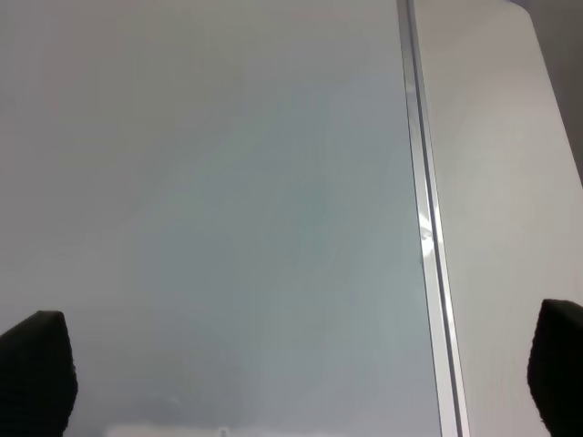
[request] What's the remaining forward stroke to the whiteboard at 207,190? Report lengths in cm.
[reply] Along the tool axis, the whiteboard at 207,190 sits beyond the tool tip by 32.4 cm.
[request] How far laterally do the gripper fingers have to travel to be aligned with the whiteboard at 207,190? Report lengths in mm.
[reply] The TCP must translate sideways to align with the whiteboard at 207,190, by 62 mm to the left.
